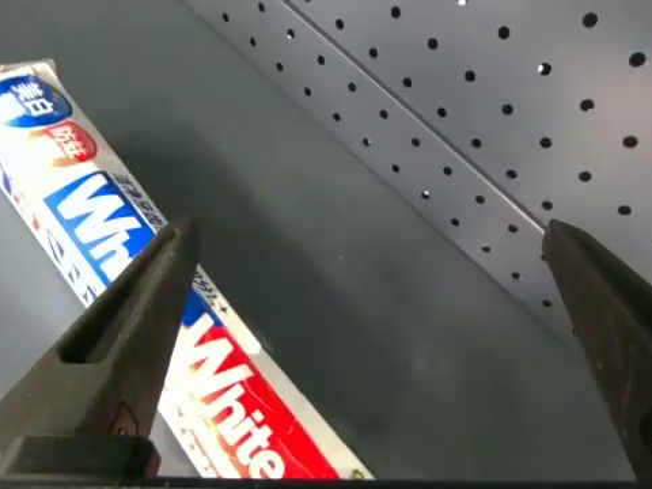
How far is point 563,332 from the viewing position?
0.851ft

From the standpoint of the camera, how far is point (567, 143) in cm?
20.2

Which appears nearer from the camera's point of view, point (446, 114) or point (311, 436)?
point (311, 436)

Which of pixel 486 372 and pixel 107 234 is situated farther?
pixel 486 372

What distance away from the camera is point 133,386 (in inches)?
3.18

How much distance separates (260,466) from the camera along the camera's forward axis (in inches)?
4.98

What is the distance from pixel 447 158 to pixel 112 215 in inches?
6.77

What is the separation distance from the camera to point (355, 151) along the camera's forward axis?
282 millimetres

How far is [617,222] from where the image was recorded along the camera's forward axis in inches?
8.17

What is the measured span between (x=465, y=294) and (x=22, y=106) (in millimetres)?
227

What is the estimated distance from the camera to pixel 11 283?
18.4 centimetres

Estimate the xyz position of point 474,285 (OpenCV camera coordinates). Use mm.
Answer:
(88, 25, 259)

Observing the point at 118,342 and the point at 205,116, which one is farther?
the point at 205,116

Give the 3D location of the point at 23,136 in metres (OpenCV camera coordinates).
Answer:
(-0.111, -0.040, 0.165)

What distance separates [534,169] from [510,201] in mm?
24

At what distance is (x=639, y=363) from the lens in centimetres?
8.0

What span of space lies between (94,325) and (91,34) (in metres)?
0.254

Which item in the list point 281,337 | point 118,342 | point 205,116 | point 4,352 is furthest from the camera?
point 205,116

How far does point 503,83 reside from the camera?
0.674ft

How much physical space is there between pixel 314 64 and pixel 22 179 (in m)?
0.169

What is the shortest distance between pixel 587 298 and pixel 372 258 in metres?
0.152

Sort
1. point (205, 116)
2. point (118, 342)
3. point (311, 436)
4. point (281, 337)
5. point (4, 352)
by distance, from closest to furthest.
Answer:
point (118, 342) < point (311, 436) < point (4, 352) < point (281, 337) < point (205, 116)

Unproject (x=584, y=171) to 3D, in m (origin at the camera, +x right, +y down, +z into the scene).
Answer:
(0.123, -0.035, 0.206)
